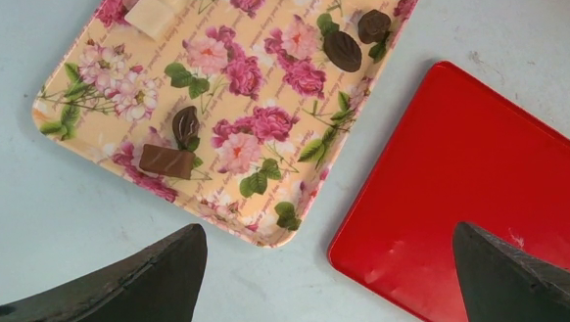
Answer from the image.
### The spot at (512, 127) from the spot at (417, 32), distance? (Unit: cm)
11.9 cm.

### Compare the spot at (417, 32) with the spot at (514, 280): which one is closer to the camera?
The spot at (514, 280).

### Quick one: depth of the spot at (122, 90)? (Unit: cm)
34.4 cm.

